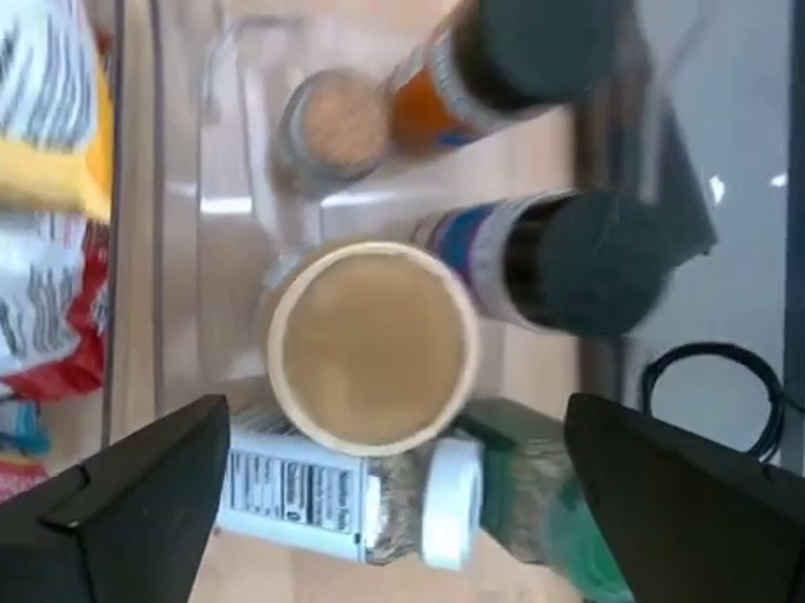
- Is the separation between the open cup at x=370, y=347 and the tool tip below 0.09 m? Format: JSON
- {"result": true}
